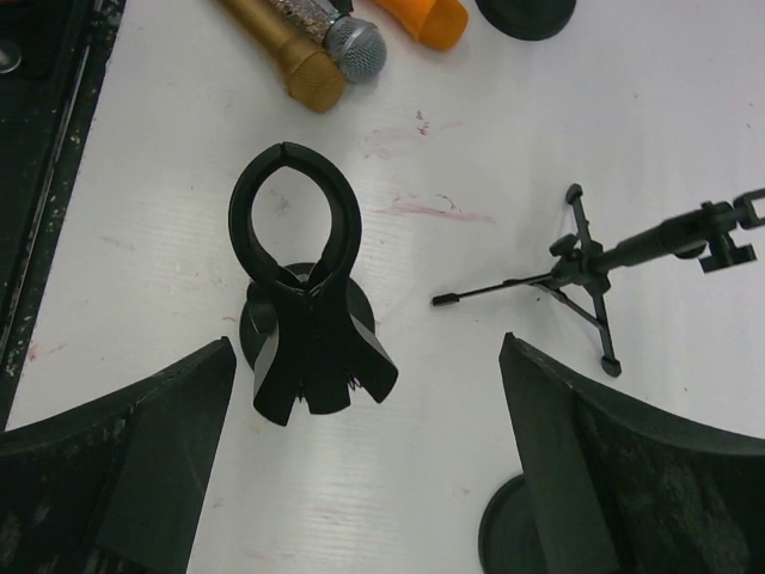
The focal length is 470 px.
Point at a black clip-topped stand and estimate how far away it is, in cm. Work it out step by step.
Pixel: (306, 316)
Opposite edges: (269, 149), (331, 412)
Size in the image = √((331 - 269)² + (412 - 149)²) = 270 px
Real size ≈ 9.6 cm
Depth = focal length × real size / size in the image = 470 × 9.6 / 270 = 16.7 cm
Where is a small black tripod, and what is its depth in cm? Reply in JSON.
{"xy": [684, 236], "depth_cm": 25.5}
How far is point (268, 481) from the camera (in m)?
0.37
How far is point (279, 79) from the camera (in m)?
0.43
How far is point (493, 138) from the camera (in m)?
0.45
